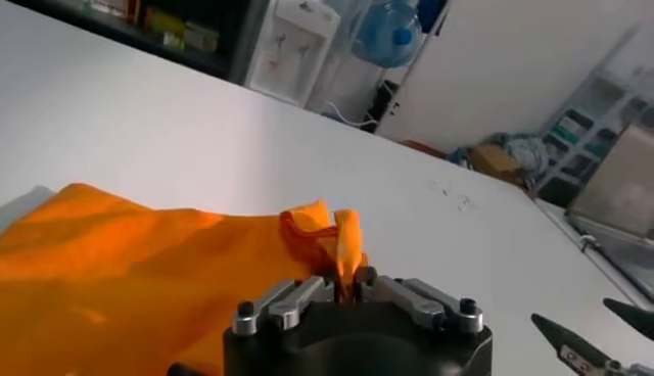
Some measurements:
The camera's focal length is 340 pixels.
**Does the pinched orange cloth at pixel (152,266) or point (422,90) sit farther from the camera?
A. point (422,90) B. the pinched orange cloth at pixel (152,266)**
A

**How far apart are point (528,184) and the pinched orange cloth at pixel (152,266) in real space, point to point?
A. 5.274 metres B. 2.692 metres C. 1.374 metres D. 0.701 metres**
B

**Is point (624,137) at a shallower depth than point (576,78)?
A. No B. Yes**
B

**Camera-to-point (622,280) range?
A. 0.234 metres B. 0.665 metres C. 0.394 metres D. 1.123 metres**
B

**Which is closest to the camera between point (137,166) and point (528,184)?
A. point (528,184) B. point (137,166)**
B

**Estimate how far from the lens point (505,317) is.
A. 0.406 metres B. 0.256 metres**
A

